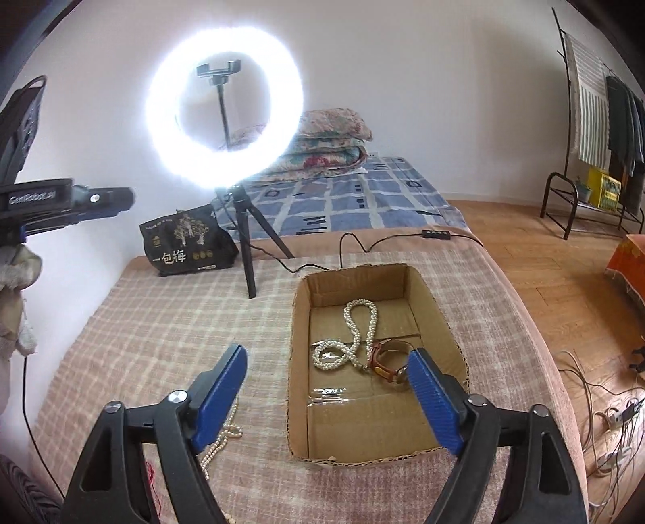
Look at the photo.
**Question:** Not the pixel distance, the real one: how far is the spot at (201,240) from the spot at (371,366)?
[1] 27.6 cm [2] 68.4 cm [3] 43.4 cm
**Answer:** 3

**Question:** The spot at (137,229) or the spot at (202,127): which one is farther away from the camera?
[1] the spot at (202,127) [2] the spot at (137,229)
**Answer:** 1

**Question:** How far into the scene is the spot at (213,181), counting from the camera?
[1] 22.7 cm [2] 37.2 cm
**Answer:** 2

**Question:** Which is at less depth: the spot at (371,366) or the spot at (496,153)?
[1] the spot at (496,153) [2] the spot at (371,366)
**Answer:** 2

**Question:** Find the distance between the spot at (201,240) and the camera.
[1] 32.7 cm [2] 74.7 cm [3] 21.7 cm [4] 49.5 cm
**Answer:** 4

